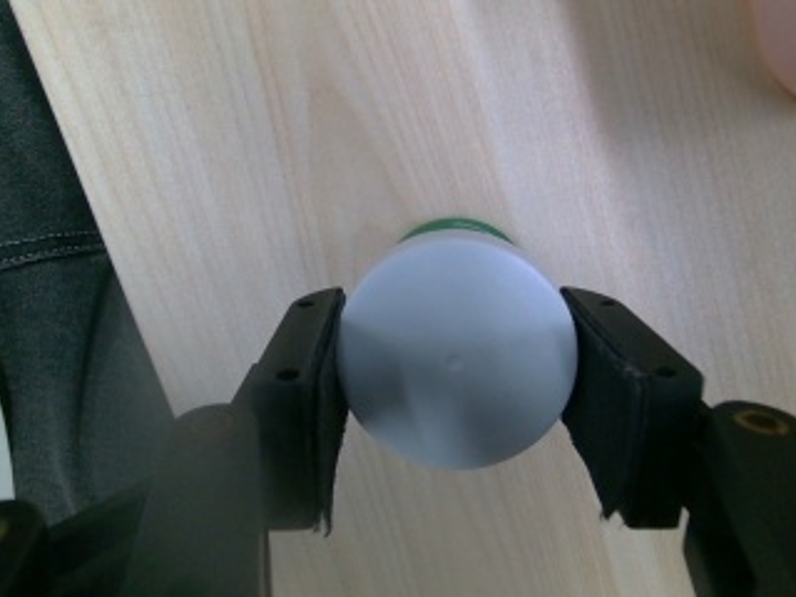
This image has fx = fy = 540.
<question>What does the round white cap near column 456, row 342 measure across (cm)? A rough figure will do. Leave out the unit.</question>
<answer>4</answer>
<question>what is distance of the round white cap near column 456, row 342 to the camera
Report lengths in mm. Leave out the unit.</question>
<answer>86</answer>
